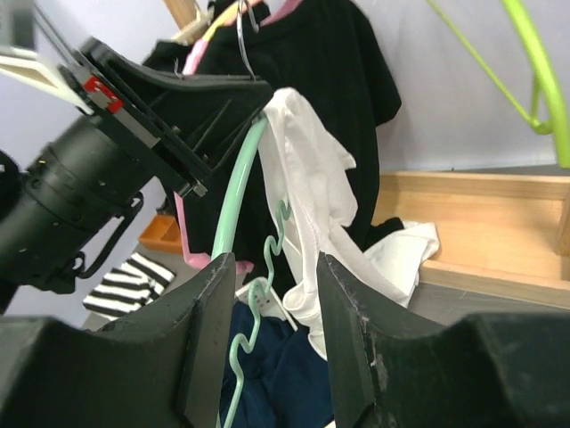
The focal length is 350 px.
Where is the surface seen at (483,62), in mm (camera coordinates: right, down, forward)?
(360, -275, 615)

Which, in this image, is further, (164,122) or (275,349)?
(275,349)

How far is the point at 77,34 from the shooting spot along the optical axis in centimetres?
85.8

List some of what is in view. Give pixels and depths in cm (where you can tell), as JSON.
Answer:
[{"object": "wavy hanger bar", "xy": [233, 205]}, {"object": "t-shirt", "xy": [307, 178], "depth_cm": 33.4}]

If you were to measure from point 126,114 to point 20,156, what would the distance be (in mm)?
829

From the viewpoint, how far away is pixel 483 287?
22.48 inches

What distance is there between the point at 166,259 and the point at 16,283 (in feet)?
2.376

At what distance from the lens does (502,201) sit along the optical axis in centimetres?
68.1

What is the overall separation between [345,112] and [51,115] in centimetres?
75.2

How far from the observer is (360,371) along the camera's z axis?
0.226 ft

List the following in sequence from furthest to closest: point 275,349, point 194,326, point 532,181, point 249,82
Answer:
1. point 532,181
2. point 275,349
3. point 249,82
4. point 194,326

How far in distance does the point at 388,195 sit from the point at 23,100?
0.888 metres

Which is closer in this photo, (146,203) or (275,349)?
(275,349)

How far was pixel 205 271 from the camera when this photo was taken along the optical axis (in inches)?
4.60

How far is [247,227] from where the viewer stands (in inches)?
18.97

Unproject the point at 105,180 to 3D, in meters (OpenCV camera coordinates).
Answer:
(-0.105, -0.022, 0.208)

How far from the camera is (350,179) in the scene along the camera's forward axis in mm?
628

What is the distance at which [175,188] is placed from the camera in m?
0.226
